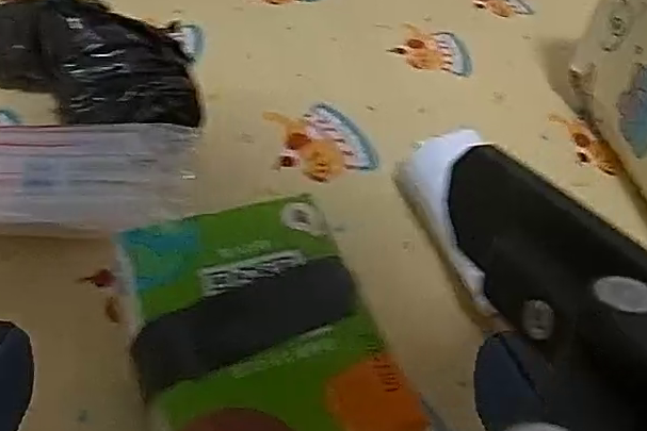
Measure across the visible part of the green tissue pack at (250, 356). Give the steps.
Real span ≈ 5.4 cm
Opposite edges: (137, 387), (376, 322)
Span in pixels = √((376 - 137)² + (387 - 322)²) = 248 px
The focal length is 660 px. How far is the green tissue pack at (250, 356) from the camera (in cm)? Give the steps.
Distance from the camera = focal length · real span / span in pixels = 660 · 5.4 / 248 = 14.4 cm
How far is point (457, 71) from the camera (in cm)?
26.8
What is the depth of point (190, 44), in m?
0.267
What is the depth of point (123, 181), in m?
0.171
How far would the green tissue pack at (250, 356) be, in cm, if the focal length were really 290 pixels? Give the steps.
Distance from the camera = focal length · real span / span in pixels = 290 · 5.4 / 248 = 6.3 cm
